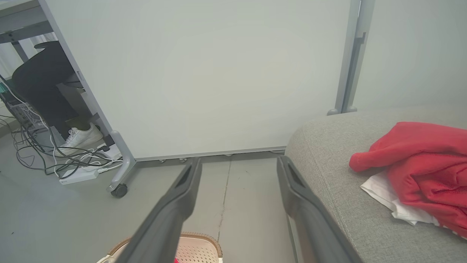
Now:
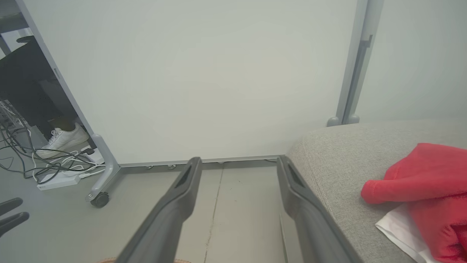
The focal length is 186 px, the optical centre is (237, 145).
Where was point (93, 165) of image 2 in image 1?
[110, 161]
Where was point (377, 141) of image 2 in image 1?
[367, 125]
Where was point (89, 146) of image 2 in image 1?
[104, 144]
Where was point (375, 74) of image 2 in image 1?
[370, 68]
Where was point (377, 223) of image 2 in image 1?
[362, 185]
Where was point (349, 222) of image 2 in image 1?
[340, 187]
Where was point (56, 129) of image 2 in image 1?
[73, 128]
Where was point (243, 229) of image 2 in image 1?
[251, 213]
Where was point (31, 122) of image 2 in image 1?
[49, 123]
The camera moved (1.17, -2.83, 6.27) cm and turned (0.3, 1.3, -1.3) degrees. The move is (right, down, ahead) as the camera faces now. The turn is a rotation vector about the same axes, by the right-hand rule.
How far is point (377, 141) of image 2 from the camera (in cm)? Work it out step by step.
Same point in image 1: (367, 125)
Lens distortion: small
With the camera's turn undone = (367, 125) rotated by (-0.3, -1.3, 1.3) degrees = (361, 129)
Parallax in x = 361 - 377 = -16 px
Pixels from centre = 361 - 237 = 124 px
Depth = (focal length · move right - pixels from centre · move ahead) / parallax = (186 · 1.17 - 124 · 6.27) / (-16) = (217.62 - 777.48) / (-16) = -559.86 / (-16) = 35.0 cm
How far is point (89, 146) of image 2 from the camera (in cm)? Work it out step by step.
Same point in image 1: (104, 144)
Lens distortion: small
With the camera's turn undone = (104, 144) rotated by (-0.3, -1.3, 1.3) degrees = (98, 142)
Parallax in x = 98 - 89 = 9 px, too small to triangulate
Depth ≈ 112.7 cm
